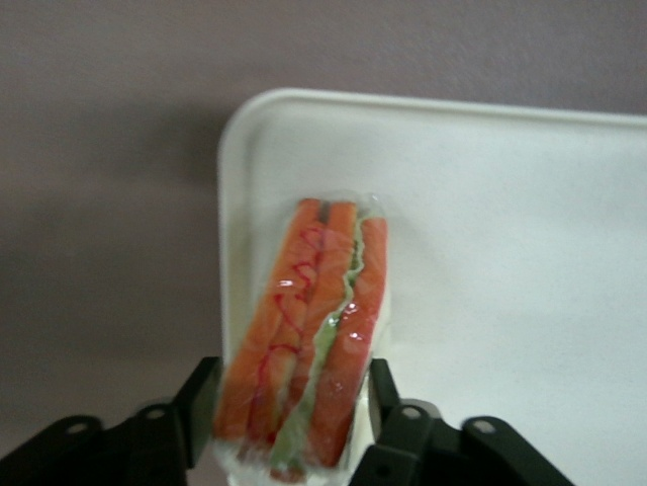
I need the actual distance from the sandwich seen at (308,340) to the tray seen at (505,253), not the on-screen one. 12.5 cm
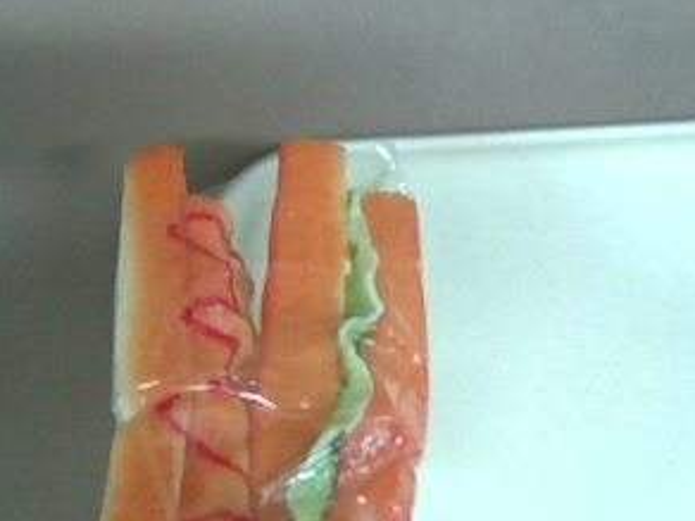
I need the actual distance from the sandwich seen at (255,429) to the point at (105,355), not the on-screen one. 13.5 cm
